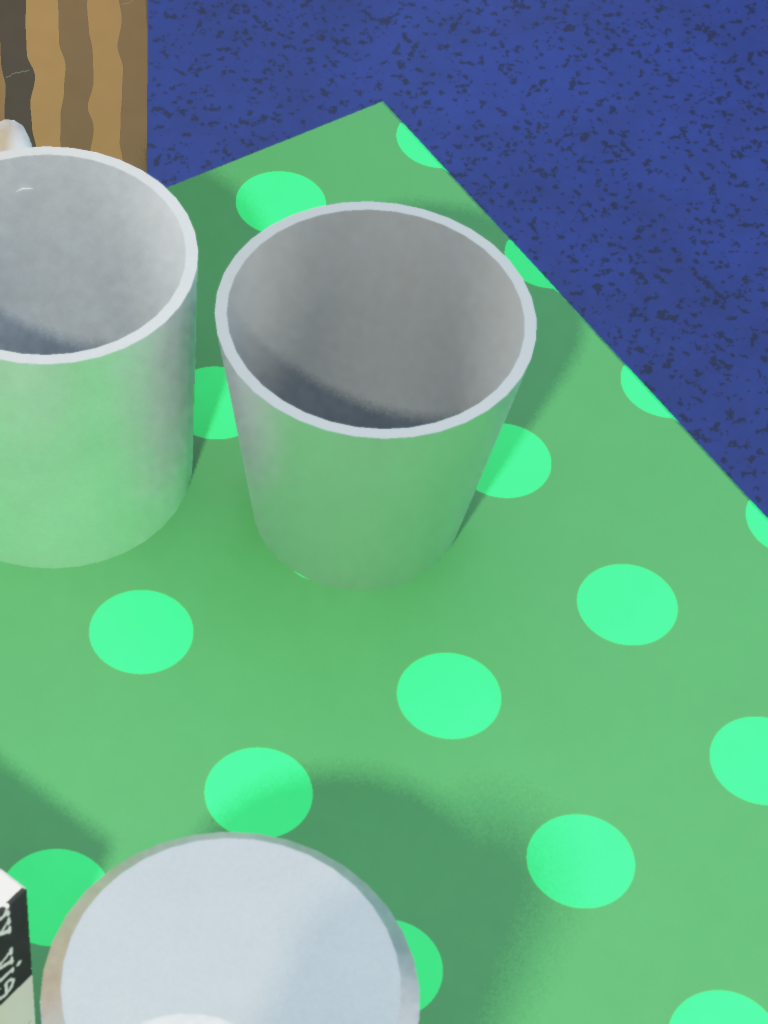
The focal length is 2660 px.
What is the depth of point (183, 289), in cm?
67.1
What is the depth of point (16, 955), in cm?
58.5
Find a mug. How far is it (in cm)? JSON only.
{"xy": [107, 403], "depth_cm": 66.9}
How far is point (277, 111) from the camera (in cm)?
211.3
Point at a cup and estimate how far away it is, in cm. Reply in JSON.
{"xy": [369, 359], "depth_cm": 73.3}
